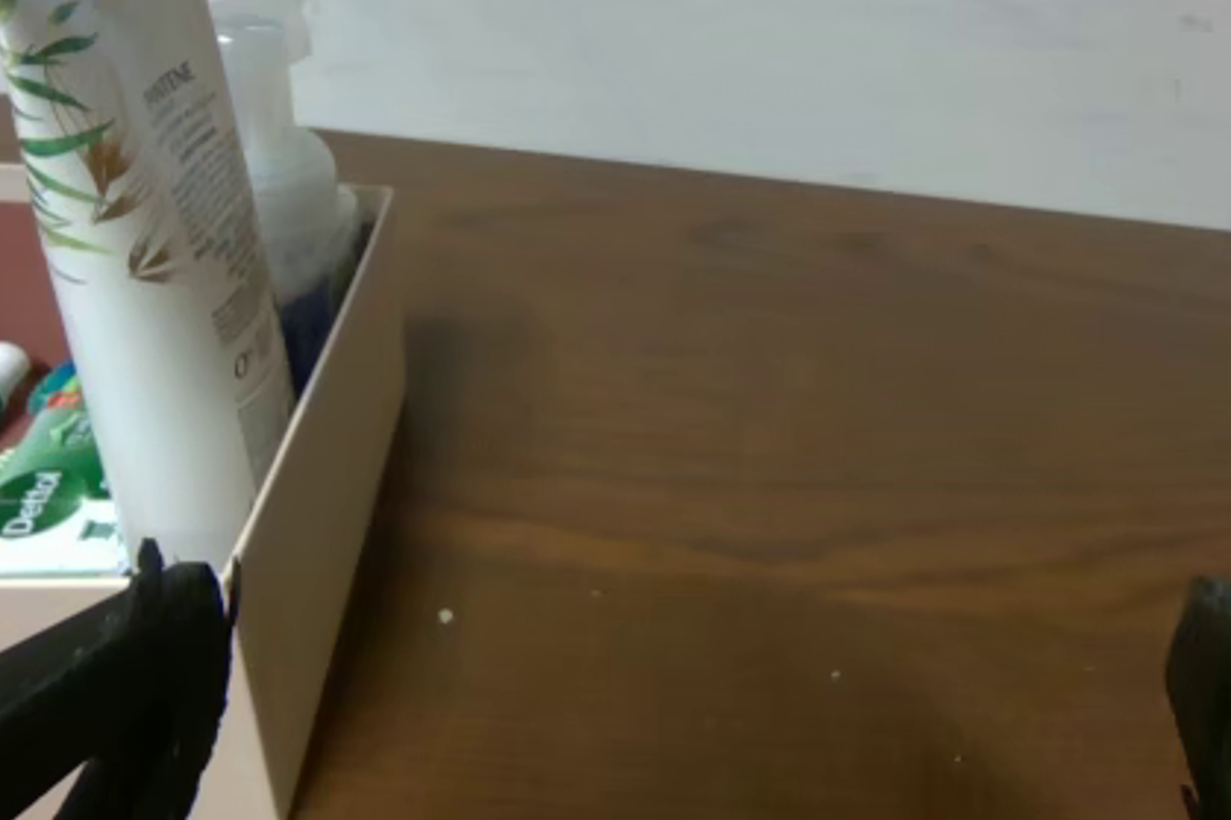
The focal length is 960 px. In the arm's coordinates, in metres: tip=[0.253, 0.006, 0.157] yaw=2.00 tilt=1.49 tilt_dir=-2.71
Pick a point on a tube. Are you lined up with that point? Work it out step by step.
Tube: pixel (133, 216)
Going straight down, the gripper lands: below the image
Offset right in the image ≈ -0.110 m
Offset up in the image ≈ 0.102 m
Image right, in the arm's axes = (cos(yaw), sin(yaw)) = (cos(2.00), sin(2.00)) = (-0.416, 0.909)
Image up, in the arm's axes = (-sin(yaw), cos(yaw)) = (-0.909, -0.416)
Move = offset right · image right + offset up · image up = -0.110 · (-0.416, 0.909) + 0.102 · (-0.909, -0.416) = (-0.047, -0.142) m
New position = tip + move = (0.253, 0.006) + (-0.047, -0.142) = (0.206, -0.136) m
Length of the move = √((-0.047)² + (-0.142)²) = 0.150 m
Lined up (within 0.02 m)? 0.150 ≥ 0.02, so no
